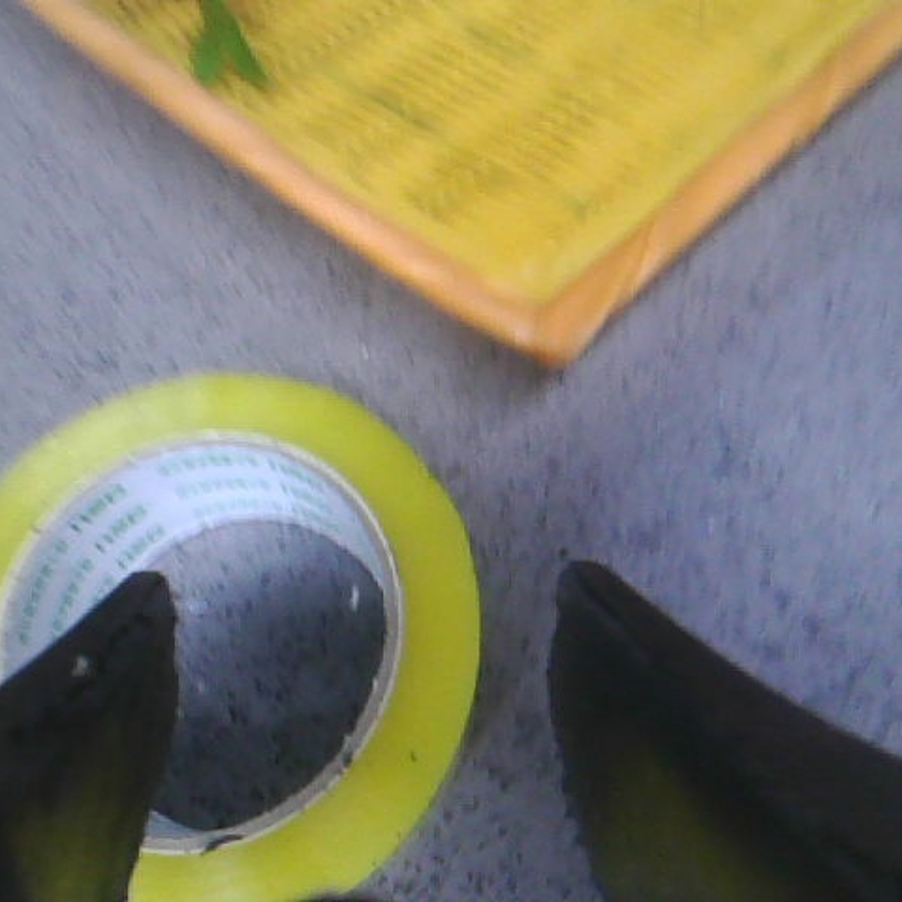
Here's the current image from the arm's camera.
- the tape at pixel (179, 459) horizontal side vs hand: left
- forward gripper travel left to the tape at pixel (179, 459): 3.6in
